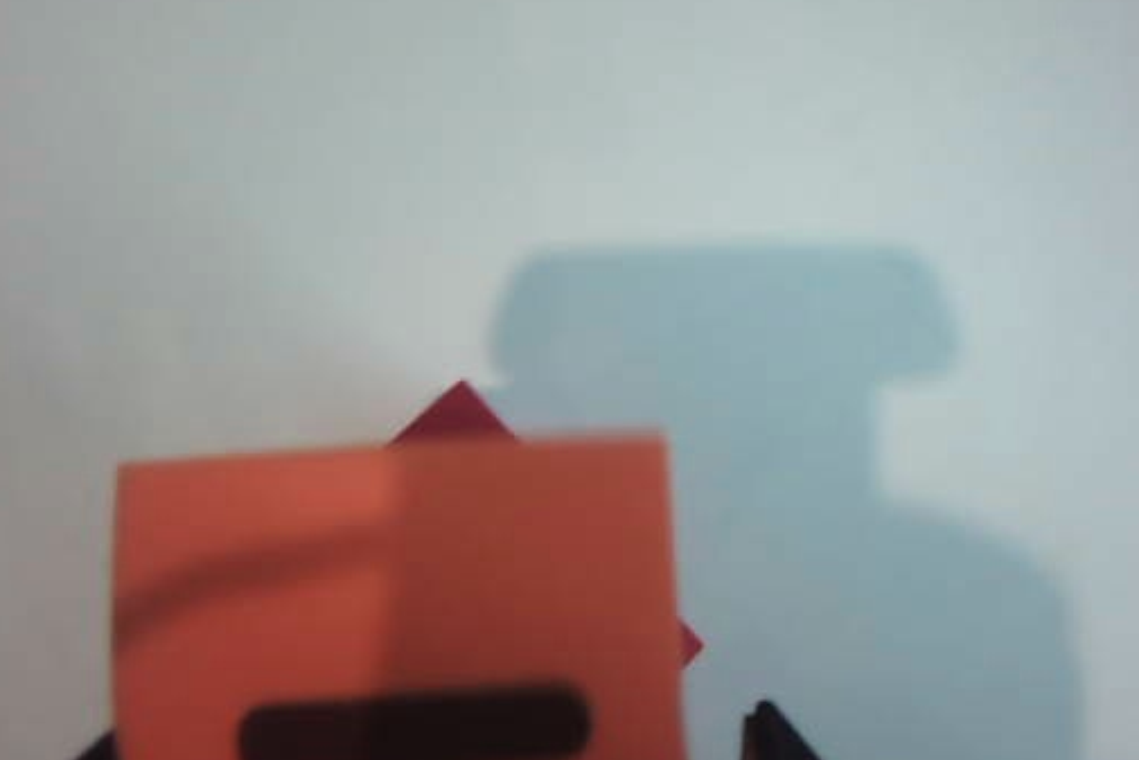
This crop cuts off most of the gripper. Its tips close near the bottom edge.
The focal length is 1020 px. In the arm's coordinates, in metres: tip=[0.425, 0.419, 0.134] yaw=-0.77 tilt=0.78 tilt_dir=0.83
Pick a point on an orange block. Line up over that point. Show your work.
Orange block: at (398, 661)
Where the gripper would land: (467, 741)
Offset right in the picture ~ -0.006 m
Offset up in the picture ~ 0.007 m
Picture right, in the arm's axes = (cos(yaw), sin(yaw)) = (cos(-0.77), sin(-0.77)) = (0.718, -0.696)
Picture up, in the arm's axes = (-sin(yaw), cos(yaw)) = (0.696, 0.718)
Move = offset right * picture right + offset up * picture up = -0.006 * (0.718, -0.696) + 0.007 * (0.696, 0.718) = (0.001, 0.009) m
Target = tip + move = (0.425, 0.419) + (0.001, 0.009) = (0.426, 0.428) m
Distance to move = sqrt(0.001**2 + 0.009**2) = 0.009 m
Already lined up (within 0.02 m)? 0.009 < 0.02, so yes
